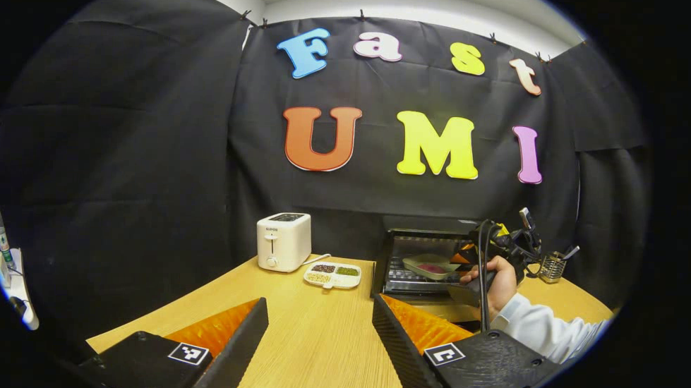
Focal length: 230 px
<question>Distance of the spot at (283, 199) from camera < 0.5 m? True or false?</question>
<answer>false</answer>
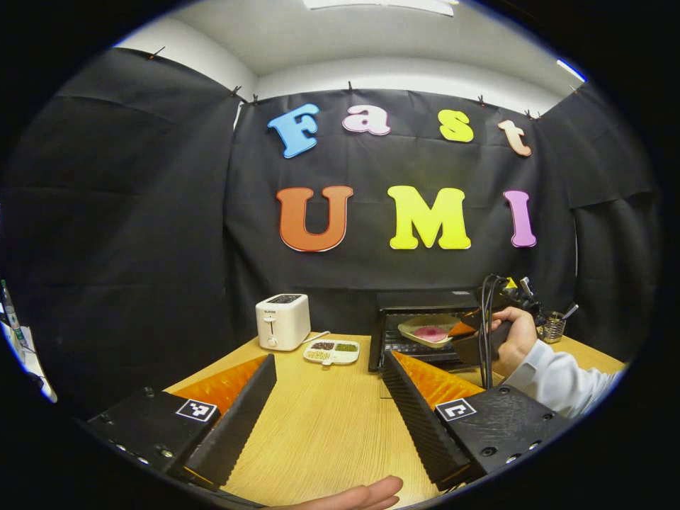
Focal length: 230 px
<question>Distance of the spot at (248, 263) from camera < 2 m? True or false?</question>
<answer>true</answer>
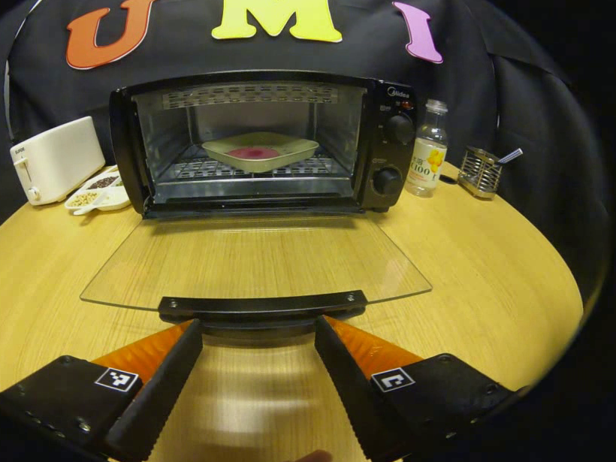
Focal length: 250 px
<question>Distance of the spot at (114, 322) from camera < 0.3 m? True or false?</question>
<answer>true</answer>
